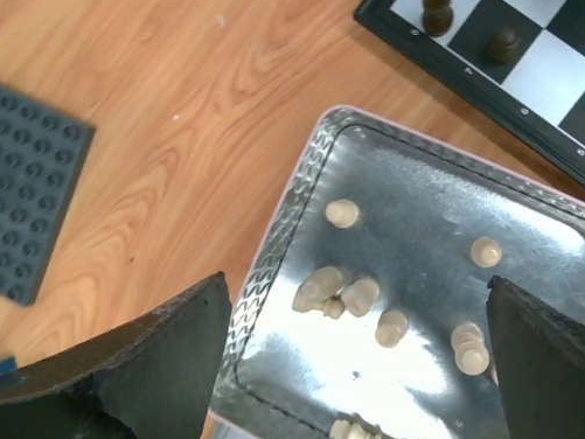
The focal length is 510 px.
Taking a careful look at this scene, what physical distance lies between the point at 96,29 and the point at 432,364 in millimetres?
292

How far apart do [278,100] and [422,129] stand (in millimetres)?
87

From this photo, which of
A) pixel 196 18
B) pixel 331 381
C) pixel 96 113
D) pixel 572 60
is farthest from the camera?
pixel 96 113

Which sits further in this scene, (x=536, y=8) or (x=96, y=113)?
(x=96, y=113)

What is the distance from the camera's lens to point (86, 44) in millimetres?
341

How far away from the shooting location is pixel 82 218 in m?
0.350

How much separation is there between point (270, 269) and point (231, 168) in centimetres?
7.0

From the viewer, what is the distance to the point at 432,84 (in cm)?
27.9

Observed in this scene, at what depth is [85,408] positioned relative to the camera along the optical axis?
7.5cm

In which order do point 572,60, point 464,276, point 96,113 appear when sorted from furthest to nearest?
1. point 96,113
2. point 464,276
3. point 572,60

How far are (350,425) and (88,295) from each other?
0.630ft

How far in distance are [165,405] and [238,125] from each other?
0.231 m

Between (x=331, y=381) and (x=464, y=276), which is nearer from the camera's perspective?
(x=464, y=276)

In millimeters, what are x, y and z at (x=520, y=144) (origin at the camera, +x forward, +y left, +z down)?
(266, -126, -42)

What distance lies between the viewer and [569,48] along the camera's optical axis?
238mm

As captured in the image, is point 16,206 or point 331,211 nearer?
point 331,211

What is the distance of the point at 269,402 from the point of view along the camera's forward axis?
0.305m

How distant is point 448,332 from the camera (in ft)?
0.896

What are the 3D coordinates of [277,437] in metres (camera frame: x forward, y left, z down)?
(0.272, 0.007, 0.117)

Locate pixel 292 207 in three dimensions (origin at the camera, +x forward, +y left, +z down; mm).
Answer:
(275, -1, -7)

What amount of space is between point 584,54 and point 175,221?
252mm

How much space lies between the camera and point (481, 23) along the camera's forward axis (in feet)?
0.821

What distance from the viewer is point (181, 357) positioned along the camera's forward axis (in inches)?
4.44
